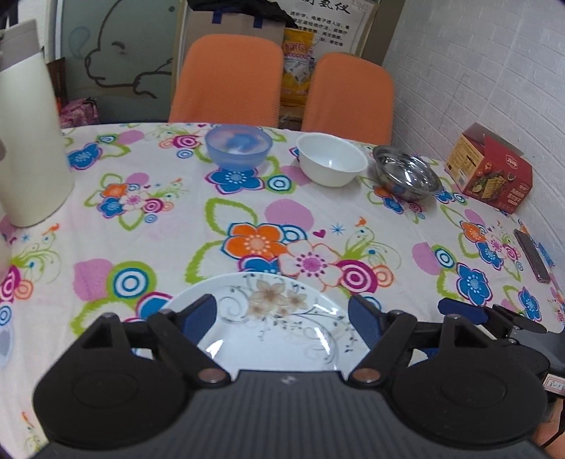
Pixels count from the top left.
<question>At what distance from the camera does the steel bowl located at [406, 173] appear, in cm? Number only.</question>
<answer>45.5</answer>
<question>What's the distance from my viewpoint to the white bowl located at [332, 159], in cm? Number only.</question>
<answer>43.5</answer>
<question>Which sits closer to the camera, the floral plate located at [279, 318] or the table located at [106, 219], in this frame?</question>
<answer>floral plate</answer>
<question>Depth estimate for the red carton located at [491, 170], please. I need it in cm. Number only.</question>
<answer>46.5</answer>
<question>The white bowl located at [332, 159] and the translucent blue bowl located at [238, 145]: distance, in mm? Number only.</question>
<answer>159</answer>
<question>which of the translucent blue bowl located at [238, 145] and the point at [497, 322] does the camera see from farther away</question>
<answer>translucent blue bowl located at [238, 145]</answer>
